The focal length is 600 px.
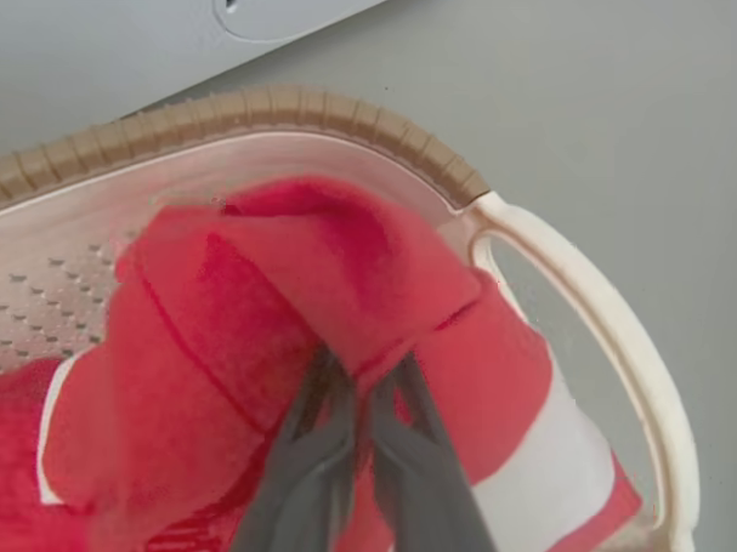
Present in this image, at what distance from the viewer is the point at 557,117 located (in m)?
0.37

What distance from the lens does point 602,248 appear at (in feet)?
1.18

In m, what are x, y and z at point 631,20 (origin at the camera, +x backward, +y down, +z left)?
(-0.391, -0.164, -0.169)

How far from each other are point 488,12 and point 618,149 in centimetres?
11.6

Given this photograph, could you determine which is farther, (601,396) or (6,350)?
(601,396)

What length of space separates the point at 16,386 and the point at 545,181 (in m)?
0.29

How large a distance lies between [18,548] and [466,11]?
1.168 feet

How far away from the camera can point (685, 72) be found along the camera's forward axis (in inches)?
15.35

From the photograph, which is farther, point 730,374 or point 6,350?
point 730,374

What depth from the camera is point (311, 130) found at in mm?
186

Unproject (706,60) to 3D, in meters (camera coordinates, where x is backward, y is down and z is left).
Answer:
(-0.394, -0.141, -0.220)

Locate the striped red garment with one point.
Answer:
(321, 271)

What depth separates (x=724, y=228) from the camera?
37.5cm

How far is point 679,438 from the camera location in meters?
0.17

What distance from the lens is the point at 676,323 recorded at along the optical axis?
359mm

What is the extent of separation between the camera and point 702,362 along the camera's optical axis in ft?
1.17

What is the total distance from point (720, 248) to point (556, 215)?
11.1cm
